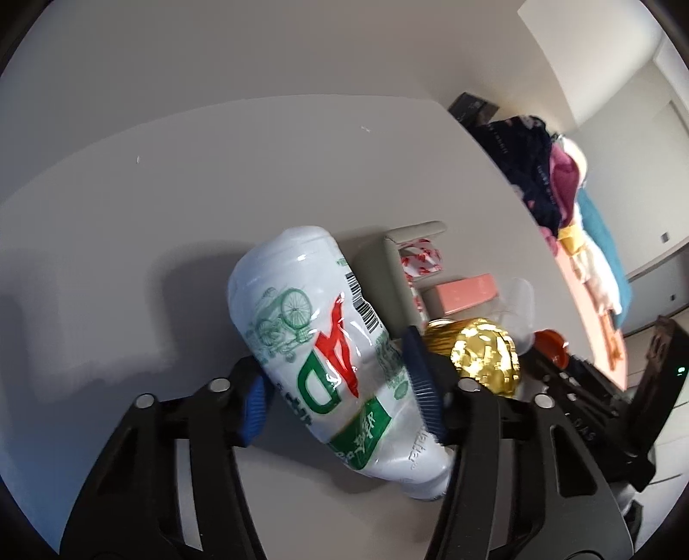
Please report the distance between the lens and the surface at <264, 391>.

In this image, the depth of the surface at <264, 391> is roughly 8.7 centimeters.

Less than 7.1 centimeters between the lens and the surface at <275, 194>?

Nope

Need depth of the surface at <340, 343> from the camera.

The estimated depth of the surface at <340, 343> from the camera is 9.4 centimeters.

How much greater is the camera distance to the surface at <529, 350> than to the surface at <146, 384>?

The surface at <529, 350> is farther from the camera than the surface at <146, 384> by 8.0 centimeters.

